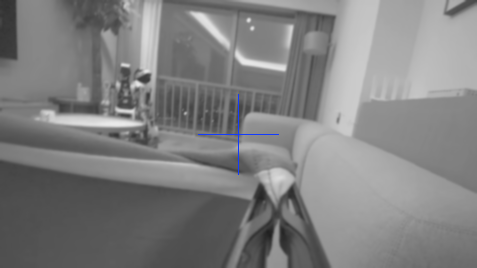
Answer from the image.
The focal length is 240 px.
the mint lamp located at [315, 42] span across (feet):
1.0
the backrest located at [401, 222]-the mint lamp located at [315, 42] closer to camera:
backrest
